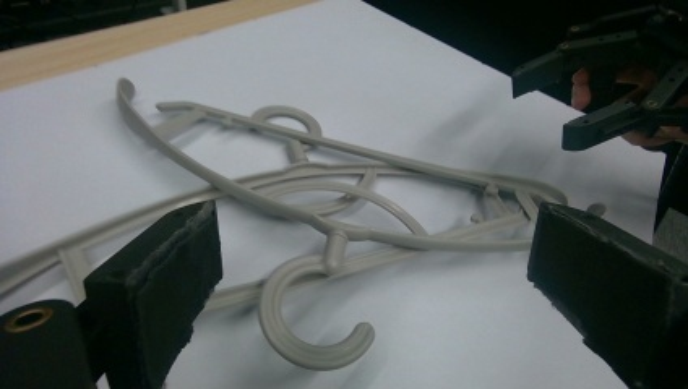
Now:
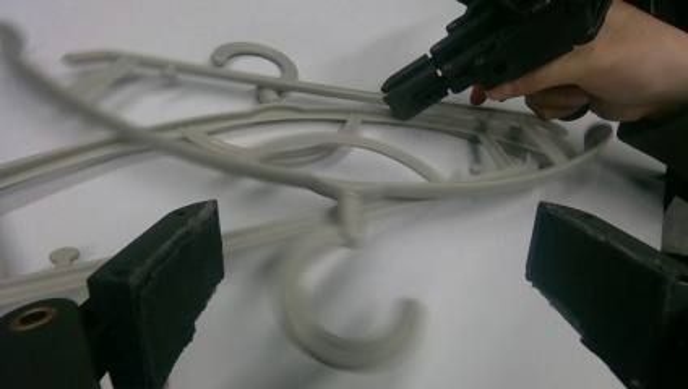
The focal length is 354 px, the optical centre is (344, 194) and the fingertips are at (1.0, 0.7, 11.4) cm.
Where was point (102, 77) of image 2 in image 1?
[178, 121]
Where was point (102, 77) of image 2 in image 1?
[178, 121]
